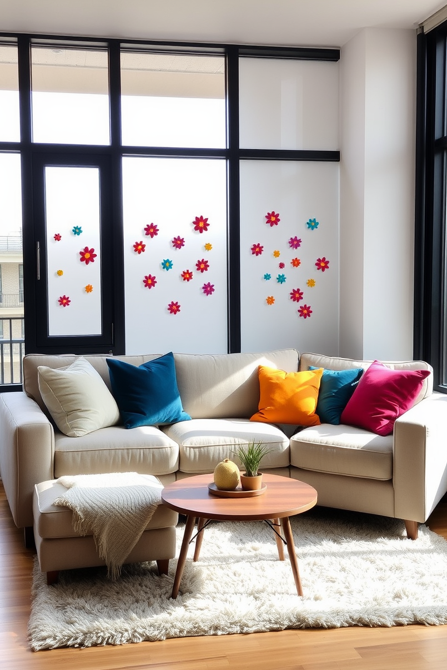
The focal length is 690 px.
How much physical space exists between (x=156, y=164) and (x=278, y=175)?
89cm

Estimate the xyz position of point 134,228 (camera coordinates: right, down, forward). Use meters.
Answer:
(-0.63, -0.74, 4.87)

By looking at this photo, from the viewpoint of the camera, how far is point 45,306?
4.78 m

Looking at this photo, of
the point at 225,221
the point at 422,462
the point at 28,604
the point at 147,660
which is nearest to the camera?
the point at 147,660

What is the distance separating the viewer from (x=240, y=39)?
482 cm

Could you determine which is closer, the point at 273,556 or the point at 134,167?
the point at 273,556

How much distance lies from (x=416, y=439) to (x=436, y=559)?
57cm

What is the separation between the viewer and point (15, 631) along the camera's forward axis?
2657 mm

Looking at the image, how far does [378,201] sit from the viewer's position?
474 centimetres

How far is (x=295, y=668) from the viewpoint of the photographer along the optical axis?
2375 mm

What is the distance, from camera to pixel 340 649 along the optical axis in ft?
8.22

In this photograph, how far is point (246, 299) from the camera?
503 centimetres

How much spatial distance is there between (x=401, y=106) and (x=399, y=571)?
3.11 meters

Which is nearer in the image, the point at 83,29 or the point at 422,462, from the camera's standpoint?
the point at 422,462

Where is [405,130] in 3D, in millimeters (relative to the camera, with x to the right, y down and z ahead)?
(1247, -1407, 4727)

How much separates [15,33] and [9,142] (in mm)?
726

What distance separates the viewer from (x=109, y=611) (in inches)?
108

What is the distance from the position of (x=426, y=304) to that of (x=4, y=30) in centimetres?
338

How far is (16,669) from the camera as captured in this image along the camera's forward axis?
2.40m

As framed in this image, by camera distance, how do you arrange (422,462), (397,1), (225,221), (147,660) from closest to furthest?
(147,660) → (422,462) → (397,1) → (225,221)

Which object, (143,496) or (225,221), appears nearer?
(143,496)

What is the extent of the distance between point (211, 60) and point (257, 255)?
1432 millimetres

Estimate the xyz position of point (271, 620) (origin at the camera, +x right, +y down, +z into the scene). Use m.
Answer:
(0.19, 1.09, 2.67)
